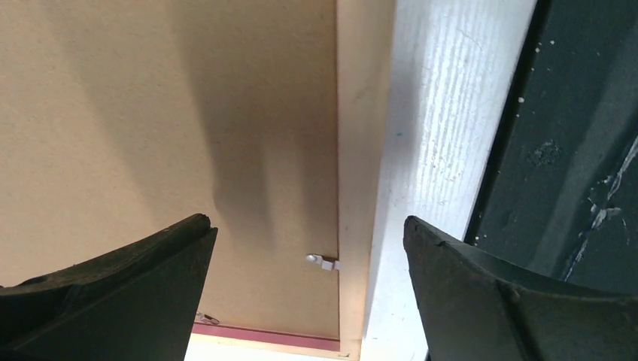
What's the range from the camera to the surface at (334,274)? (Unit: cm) 23.3 centimetres
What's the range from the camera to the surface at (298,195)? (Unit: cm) 20.7 centimetres
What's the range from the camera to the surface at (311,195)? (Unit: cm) 20.5 centimetres
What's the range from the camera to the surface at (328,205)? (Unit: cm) 20.7 centimetres
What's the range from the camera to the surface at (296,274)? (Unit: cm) 23.7 centimetres
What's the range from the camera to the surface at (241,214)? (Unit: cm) 21.9 centimetres
